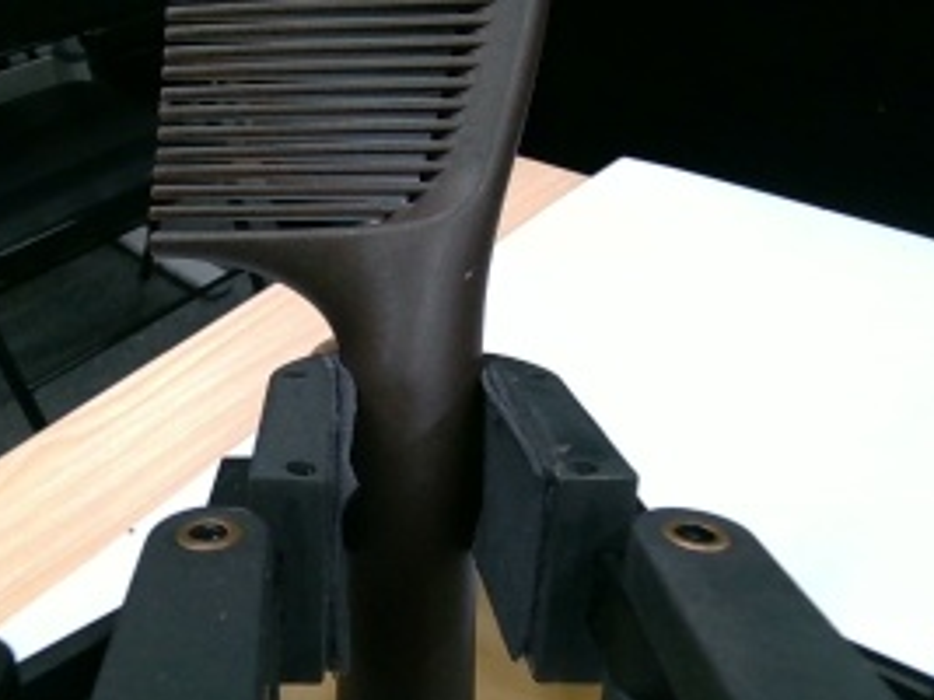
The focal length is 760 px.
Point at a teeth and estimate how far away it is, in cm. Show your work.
Position in the image: (313, 85)
Opposite edges: (162, 113), (456, 113)
Apparent span = 456 - 162 = 294 px
True span ≈ 3.9 cm
Distance = focal length * true span / apparent span = 760 * 3.9 / 294 = 10.1 cm
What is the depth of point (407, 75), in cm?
9.7
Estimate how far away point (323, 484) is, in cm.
7.7
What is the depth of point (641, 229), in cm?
43.0
